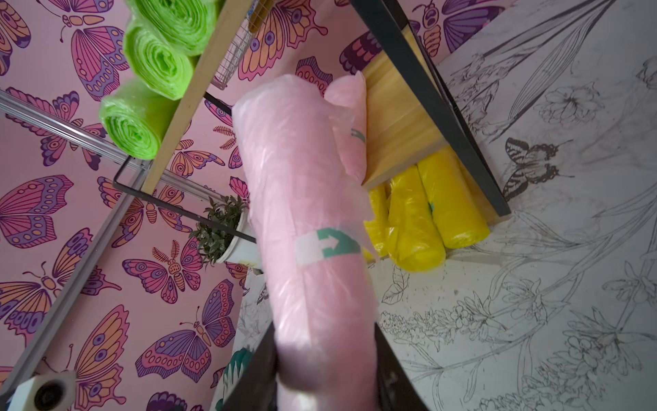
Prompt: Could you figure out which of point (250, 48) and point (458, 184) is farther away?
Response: point (250, 48)

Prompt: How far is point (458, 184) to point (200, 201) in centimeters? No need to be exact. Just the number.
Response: 82

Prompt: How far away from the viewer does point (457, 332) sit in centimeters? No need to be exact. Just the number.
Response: 29

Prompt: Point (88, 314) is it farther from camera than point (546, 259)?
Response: Yes

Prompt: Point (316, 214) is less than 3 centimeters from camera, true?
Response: No

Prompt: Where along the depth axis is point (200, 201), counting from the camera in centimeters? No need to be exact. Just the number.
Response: 83

